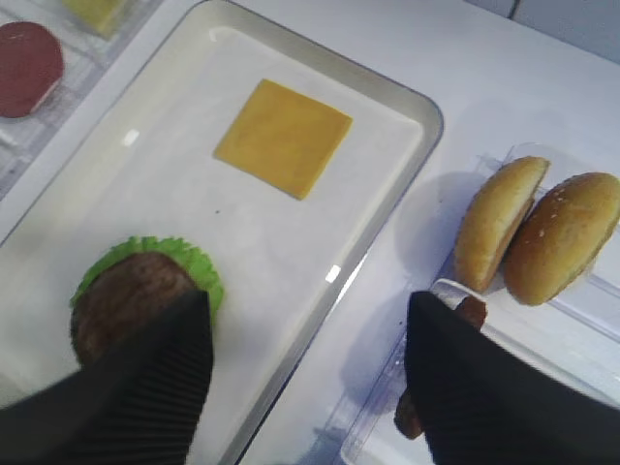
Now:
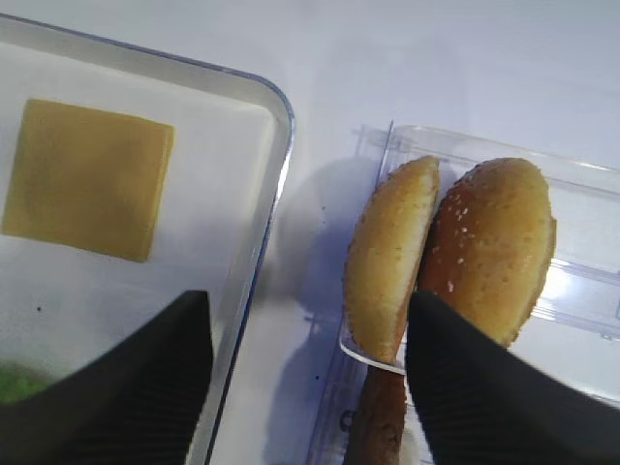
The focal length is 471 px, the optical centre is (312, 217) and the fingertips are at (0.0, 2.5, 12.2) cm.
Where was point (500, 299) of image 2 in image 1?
[579, 239]
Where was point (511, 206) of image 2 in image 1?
[598, 186]
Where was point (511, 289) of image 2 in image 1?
[588, 233]
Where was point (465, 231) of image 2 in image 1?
[560, 199]
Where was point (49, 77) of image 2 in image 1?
[280, 69]
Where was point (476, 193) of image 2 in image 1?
[571, 182]
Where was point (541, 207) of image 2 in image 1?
[616, 191]
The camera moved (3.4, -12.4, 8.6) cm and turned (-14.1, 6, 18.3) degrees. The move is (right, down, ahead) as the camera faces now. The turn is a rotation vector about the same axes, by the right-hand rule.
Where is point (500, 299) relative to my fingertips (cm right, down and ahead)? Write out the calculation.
Match in image 1: (579, 239)
Lens distortion: small
Without the rotation = (579, 239) rotated by (14.1, -6, -18.3) degrees = (502, 48)
Shift in y = 48 − 299 = -251 px
Pixels from centre = 48 − 217 = -169 px
Depth = (focal length × move down − pixels from centre × move ahead) / shift = (471 × (-12.4) − (-169) × 8.6) / (-251) = (-5840.4 − (-1453.4)) / (-251) = -4387 / (-251) = 17.5 cm
Right of the camera = (x − centre x) × depth / focal length = (500 − 312) × 17.5 / 471 = 7.0 cm
Down from the camera = (y − centre y) × depth / focal length = (299 − 217) × 17.5 / 471 = 3.0 cm
From the fingertips = (right, down, depth) − fingertips = (7.0, 3.0, 17.5) − (0.0, 2.5, 12.2) = (7.0, 0.5, 5.3) cm
Between the fingers? no
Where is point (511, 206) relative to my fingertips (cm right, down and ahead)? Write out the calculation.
Match in image 1: (598, 186)
Lens distortion: small
Without the rotation = (598, 186) rotated by (14.1, -6, -18.3) degrees = (509, -12)
Shift in y = -12 − 206 = -218 px
Pixels from centre = -12 − 217 = -229 px
Depth = (focal length × move down − pixels from centre × move ahead) / shift = (471 × (-12.4) − (-229) × 8.6) / (-218) = (-5840.4 − (-1969.4)) / (-218) = -3871 / (-218) = 17.8 cm
Right of the camera = (x − centre x) × depth / focal length = (511 − 312) × 17.8 / 471 = 7.5 cm
Down from the camera = (y − centre y) × depth / focal length = (206 − 217) × 17.8 / 471 = -0.4 cm
From the fingertips = (right, down, depth) − fingertips = (7.5, -0.4, 17.8) − (0.0, 2.5, 12.2) = (7.5, -2.9, 5.6) cm
Between the fingers? no
